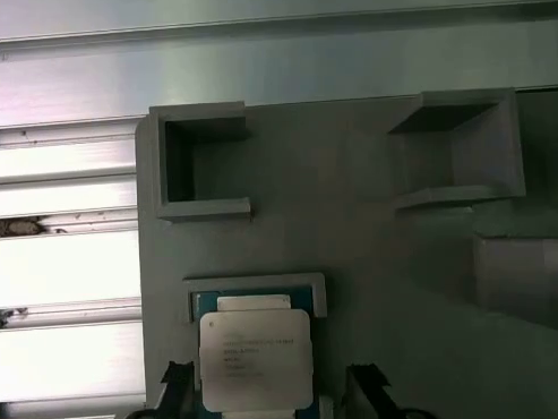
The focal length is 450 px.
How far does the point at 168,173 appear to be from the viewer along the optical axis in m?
0.15

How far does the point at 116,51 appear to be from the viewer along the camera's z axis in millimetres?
196

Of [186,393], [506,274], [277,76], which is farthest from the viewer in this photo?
[277,76]

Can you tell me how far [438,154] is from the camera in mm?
196

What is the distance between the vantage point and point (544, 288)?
0.16m

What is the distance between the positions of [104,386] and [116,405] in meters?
0.01

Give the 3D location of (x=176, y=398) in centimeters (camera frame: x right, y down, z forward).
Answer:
(-2.7, 5.0, 11.7)

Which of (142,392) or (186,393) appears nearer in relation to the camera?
(186,393)

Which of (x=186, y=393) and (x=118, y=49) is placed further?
(x=118, y=49)

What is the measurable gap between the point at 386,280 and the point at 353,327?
0.079ft

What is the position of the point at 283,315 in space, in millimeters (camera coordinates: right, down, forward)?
(1, 41, 174)

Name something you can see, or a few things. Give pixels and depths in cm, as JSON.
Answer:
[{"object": "cpu", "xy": [255, 360], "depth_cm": 17.2}, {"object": "gray tray", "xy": [359, 224], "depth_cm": 19.2}]

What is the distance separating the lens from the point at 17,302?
186mm

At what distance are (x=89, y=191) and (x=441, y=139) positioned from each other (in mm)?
154

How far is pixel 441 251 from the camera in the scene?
19.4cm

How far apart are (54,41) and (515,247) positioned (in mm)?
210

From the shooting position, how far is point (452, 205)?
180 mm

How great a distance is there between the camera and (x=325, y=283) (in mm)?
190
